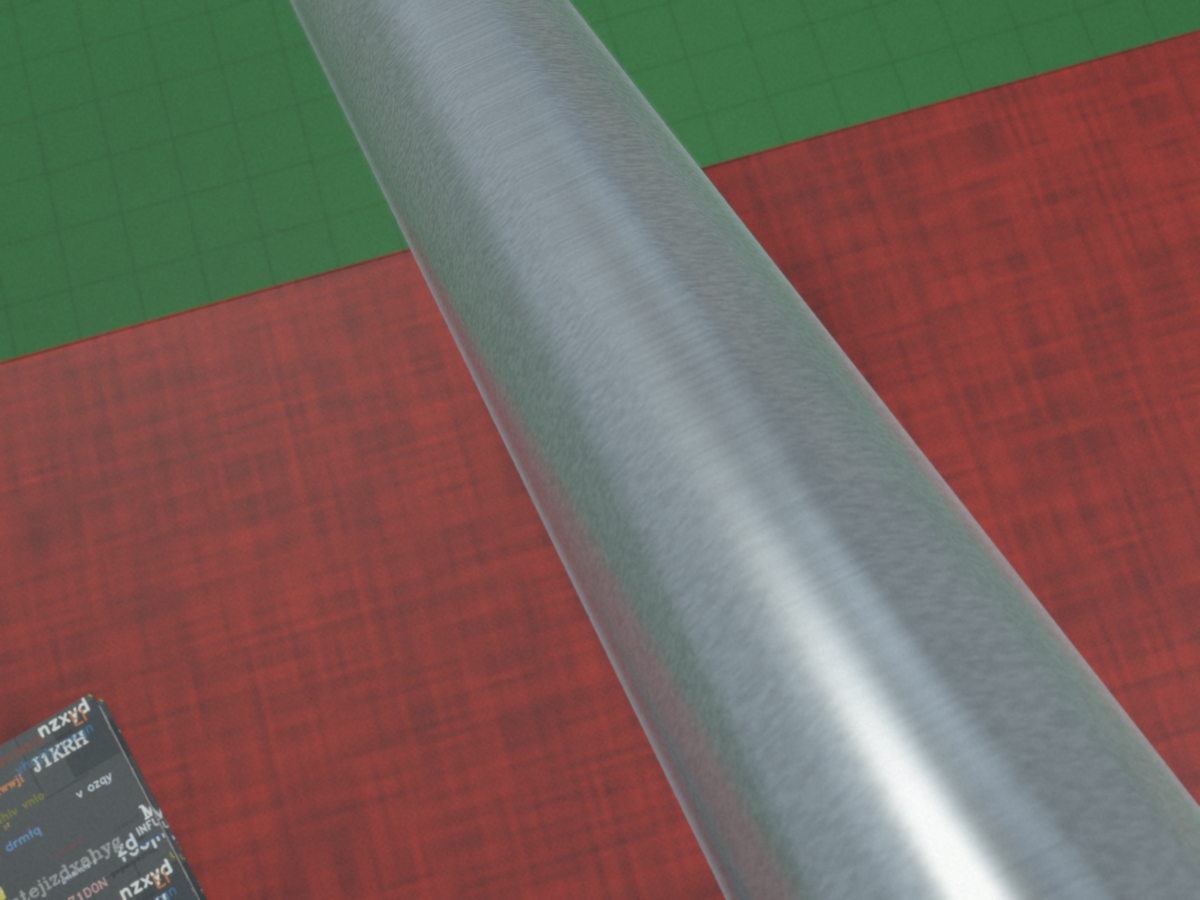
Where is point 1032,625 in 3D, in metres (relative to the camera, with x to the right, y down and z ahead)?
(0.043, 0.017, 0.171)

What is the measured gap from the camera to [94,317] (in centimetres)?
122.9

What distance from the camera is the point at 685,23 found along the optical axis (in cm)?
127.3

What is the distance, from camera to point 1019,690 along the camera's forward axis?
0.160 m

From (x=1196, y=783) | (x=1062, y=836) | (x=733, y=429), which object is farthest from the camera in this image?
(x=1196, y=783)

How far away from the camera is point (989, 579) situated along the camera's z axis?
0.573 ft

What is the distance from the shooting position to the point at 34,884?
46.9 centimetres

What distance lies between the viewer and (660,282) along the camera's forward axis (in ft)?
0.697

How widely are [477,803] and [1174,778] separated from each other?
0.340m

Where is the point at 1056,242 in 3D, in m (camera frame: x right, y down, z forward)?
(0.137, -0.062, 0.519)

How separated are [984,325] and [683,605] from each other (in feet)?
1.158

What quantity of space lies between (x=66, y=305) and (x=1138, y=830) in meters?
1.174

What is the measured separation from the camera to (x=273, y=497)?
1.666 ft

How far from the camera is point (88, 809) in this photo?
1.556 feet

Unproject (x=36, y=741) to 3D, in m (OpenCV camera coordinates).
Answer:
(-0.157, 0.081, 0.480)

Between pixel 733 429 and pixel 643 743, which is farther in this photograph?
pixel 643 743

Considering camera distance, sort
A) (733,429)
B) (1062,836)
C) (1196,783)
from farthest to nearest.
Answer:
(1196,783)
(733,429)
(1062,836)

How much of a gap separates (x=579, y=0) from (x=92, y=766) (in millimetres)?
918

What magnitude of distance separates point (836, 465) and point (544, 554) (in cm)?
31.8

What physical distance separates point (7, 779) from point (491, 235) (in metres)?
0.309

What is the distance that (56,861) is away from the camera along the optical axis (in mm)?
471

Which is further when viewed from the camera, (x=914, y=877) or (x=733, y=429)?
(x=733, y=429)
